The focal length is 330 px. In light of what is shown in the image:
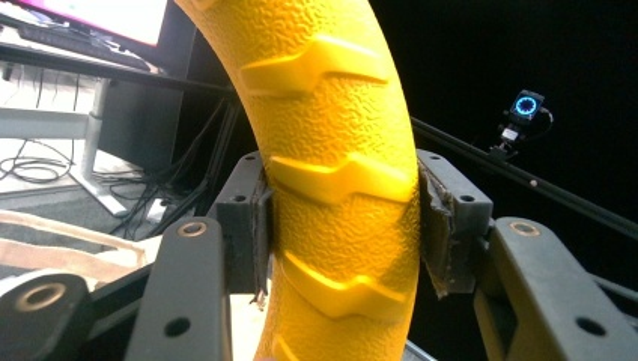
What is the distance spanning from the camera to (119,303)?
2.61 inches

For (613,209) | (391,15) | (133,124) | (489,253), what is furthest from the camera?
(133,124)

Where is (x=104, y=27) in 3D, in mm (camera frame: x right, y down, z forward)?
(-1021, -728, 1540)

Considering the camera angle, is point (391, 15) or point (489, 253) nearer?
point (489, 253)

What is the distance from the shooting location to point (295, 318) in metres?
0.090

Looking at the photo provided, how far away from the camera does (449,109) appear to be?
1.143 meters

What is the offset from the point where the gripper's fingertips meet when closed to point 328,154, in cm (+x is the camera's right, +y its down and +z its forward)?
(-0.2, -0.2, -2.7)

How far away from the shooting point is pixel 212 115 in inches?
68.26

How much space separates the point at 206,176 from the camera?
1713 mm

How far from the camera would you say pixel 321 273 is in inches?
3.36

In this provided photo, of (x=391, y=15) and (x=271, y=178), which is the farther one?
(x=391, y=15)

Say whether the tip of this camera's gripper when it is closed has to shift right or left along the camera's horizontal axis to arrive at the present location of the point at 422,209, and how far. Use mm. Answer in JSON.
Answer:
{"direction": "right", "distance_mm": 24}

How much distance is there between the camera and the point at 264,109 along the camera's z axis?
0.275 feet

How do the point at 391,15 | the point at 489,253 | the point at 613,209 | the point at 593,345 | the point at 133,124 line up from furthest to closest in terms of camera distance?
1. the point at 133,124
2. the point at 391,15
3. the point at 613,209
4. the point at 489,253
5. the point at 593,345

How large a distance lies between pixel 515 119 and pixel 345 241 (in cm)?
115.8

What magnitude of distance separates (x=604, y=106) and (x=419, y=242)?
1184 mm

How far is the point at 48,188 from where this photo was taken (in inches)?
65.91

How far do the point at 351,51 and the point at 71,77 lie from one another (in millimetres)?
2480

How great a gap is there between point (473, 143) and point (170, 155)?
1.587 m

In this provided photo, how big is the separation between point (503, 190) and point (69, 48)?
71.87 inches

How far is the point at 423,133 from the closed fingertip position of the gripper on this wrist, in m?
1.140

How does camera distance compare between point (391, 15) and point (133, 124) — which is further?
point (133, 124)

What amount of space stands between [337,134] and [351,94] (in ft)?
0.034

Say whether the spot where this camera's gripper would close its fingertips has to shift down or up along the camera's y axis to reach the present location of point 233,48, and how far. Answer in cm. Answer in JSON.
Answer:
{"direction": "up", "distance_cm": 2.8}

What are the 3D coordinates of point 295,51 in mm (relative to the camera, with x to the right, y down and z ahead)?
(-5, -30, 76)

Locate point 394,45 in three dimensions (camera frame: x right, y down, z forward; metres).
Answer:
(0.278, -0.495, 1.195)

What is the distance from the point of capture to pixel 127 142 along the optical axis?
1936 mm
